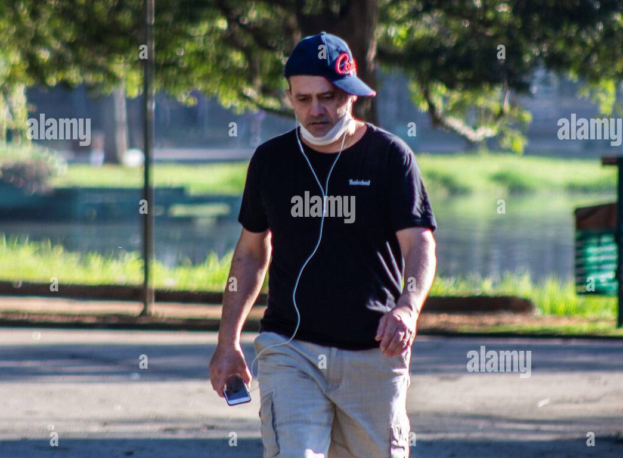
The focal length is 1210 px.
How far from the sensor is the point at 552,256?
74.8 feet

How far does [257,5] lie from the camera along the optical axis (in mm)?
14263

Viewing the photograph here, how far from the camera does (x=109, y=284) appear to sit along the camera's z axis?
14.5 m

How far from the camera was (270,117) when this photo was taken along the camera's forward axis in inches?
2443

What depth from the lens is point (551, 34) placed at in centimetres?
1212

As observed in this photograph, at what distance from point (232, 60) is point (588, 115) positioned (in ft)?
157

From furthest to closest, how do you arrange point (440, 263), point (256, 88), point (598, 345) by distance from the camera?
1. point (440, 263)
2. point (256, 88)
3. point (598, 345)

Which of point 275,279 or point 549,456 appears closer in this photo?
point 275,279

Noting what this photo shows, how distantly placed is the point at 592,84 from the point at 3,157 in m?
24.0

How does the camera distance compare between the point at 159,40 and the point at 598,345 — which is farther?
the point at 159,40

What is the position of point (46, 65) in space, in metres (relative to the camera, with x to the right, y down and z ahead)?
(-3.16, -1.96, 14.48)

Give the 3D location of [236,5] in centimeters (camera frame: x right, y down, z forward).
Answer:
(-86, -257, 1391)

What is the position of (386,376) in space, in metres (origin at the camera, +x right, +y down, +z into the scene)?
(0.25, 0.49, 3.98)

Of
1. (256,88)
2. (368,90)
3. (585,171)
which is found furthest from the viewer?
(585,171)

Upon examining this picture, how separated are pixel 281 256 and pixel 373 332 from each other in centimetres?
40

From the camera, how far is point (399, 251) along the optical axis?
13.4ft

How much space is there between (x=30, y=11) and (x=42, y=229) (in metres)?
19.2

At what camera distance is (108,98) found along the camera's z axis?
165 ft

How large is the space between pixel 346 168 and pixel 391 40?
11.2 metres

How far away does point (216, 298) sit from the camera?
13937 millimetres

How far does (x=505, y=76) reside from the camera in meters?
12.1

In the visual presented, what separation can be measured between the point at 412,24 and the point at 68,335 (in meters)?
5.87

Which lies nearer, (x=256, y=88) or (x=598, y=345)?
(x=598, y=345)
